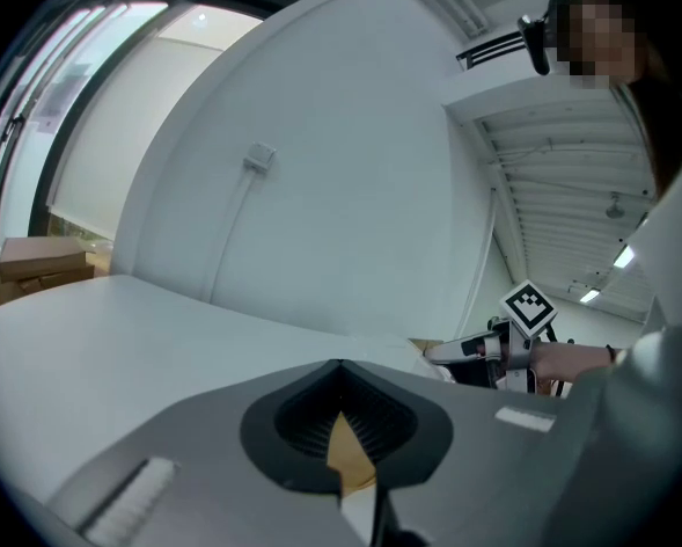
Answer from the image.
Query: does the camera sit more than 0.8 m from the point at [464, 144]
(A) Yes
(B) No
Result: A
Query: depth of the point at [387, 402]
(A) 0.04 m
(B) 0.10 m
(C) 0.06 m
Result: C
Query: What's the range from the camera to the point at [196, 143]?
(A) 0.10 m
(B) 0.79 m
(C) 0.39 m
(D) 0.19 m
Result: C
Query: Estimate how far from the lens the point at [226, 276] is.
(A) 0.53 m
(B) 2.13 m
(C) 4.26 m
(D) 1.06 m
Result: A
Query: What distance separates the point at [401, 255] from the camera?
(A) 0.90 m
(B) 1.86 m
(C) 0.43 m
Result: A
Query: So how far away from us is the point at [382, 238] in this picture?
(A) 0.39 m
(B) 1.72 m
(C) 0.82 m
Result: C
Query: Distance of the point at [382, 238] relative to the point at [464, 144]?
(A) 0.94 m
(B) 1.88 m
(C) 1.33 m
Result: C
